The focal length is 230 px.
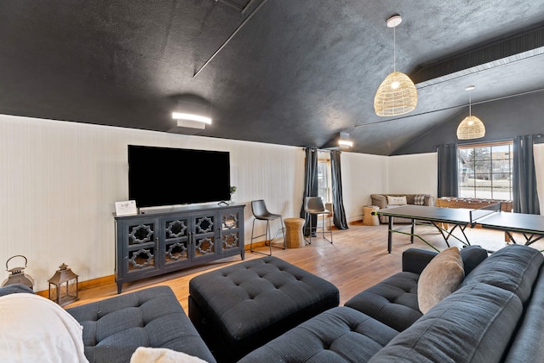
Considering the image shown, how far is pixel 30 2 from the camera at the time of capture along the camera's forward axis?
162 cm

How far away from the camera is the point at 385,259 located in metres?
3.66

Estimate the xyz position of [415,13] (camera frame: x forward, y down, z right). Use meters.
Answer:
(2.48, -1.83, 1.56)

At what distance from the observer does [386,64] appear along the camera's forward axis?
3346 mm

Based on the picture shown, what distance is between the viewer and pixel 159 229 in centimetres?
293

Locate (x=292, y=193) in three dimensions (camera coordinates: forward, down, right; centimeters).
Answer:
(504, 27, 45)

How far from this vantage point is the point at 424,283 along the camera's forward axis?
1.36 meters

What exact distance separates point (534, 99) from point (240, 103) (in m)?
6.53

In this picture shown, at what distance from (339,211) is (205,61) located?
4586 millimetres

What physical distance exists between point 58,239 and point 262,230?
2.99m

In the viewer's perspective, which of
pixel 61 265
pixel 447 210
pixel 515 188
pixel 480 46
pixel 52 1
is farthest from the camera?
pixel 515 188

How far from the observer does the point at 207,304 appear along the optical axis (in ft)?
5.36

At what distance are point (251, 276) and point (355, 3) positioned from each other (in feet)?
9.23

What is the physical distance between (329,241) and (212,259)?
2480 mm

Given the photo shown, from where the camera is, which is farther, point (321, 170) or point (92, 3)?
point (321, 170)

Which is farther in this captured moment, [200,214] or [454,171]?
[454,171]

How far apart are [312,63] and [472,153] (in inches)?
234

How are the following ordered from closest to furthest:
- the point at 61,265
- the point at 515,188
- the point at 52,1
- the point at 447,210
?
the point at 52,1, the point at 61,265, the point at 447,210, the point at 515,188

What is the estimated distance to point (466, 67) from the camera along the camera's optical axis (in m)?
3.15

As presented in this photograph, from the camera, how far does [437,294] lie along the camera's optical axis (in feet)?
4.09

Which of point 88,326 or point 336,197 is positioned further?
point 336,197

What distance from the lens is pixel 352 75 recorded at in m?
3.34

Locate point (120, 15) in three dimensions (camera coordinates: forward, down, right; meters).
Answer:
(1.84, -1.33, -1.22)
